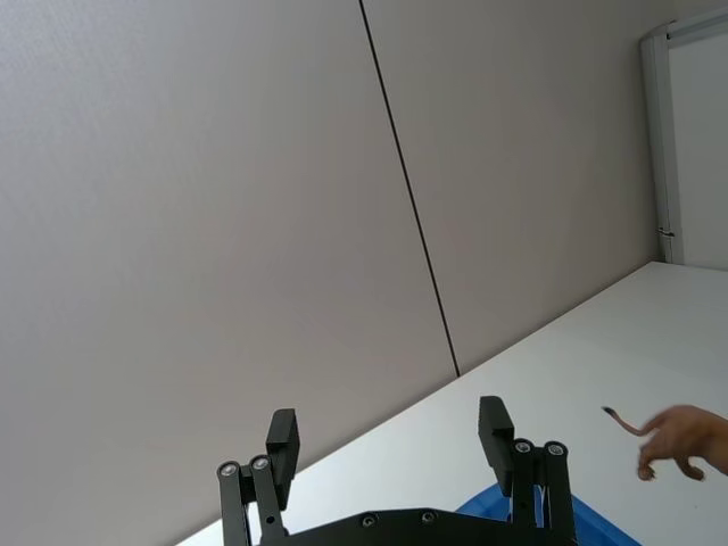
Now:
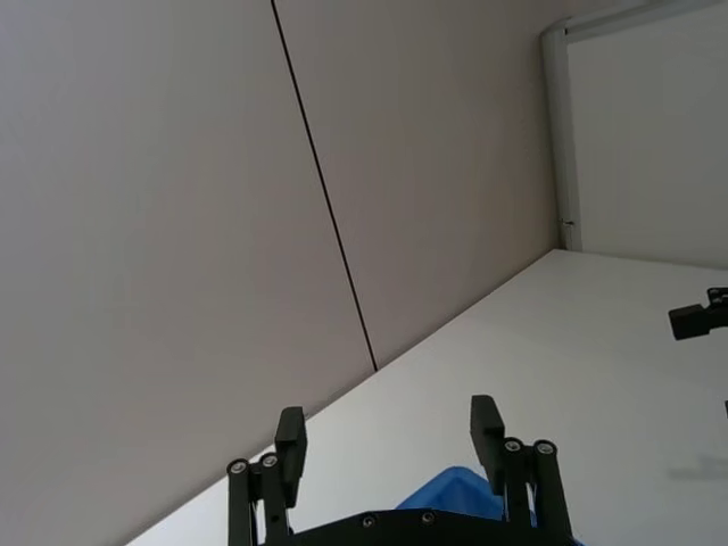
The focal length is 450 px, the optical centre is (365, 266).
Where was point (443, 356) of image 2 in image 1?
[525, 365]
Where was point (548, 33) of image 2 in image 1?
[648, 39]
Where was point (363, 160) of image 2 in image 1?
[450, 175]
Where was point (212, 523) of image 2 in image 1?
[305, 497]
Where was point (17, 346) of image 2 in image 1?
[160, 332]
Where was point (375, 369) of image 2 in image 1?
[458, 374]
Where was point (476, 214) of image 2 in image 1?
[564, 225]
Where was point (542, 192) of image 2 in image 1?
[638, 203]
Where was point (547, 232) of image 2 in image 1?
[645, 244]
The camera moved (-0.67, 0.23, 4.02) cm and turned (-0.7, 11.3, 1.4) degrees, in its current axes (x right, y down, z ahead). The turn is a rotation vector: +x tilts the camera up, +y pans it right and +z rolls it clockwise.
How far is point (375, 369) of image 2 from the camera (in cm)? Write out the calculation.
Same point in image 1: (458, 374)
Lens distortion: small
Without the rotation = (458, 374) rotated by (0.7, -11.3, -1.4) degrees = (370, 365)
Disparity in x = 370 − 375 = -5 px, too small to triangulate
Estimated depth ≈ 58.7 cm
